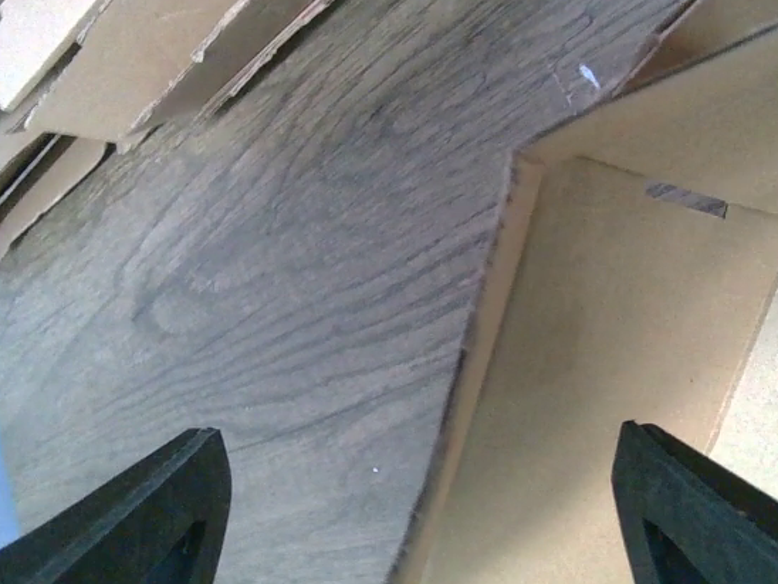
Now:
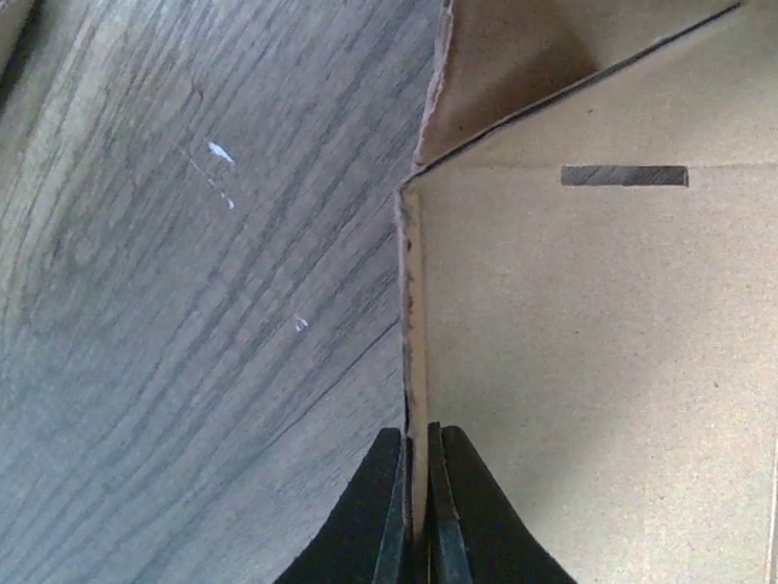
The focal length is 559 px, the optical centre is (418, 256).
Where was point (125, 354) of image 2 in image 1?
[408, 222]
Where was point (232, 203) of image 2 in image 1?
hidden
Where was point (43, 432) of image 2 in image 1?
[292, 264]
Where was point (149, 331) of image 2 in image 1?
[443, 209]
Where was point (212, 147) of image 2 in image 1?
[582, 68]
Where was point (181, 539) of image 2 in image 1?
[395, 395]
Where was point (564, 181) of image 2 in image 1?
moved
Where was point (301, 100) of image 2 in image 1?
hidden
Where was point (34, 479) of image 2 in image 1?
[266, 301]
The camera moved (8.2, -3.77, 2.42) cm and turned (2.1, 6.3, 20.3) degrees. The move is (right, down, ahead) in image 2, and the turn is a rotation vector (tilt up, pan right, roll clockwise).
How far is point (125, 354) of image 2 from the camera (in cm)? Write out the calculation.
In image 1: (408, 222)
Lens distortion: small
Corrected for the turn = (408, 222) rotated by (-2.1, -6.3, -20.3) degrees = (340, 258)
Shift in x = 340 - 125 = 215 px
Pixels from centre = 340 - 418 = -78 px
Depth = (focal length * move right - pixels from centre * move ahead) / shift = (559 * 8.2 - (-78) * 2.42) / 215 = (4583.8 - (-188.76)) / 215 = 4772.56 / 215 = 22.2 cm
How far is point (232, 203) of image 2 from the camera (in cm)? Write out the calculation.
In image 1: hidden, so can't triangulate
Estimated depth: about 18.8 cm
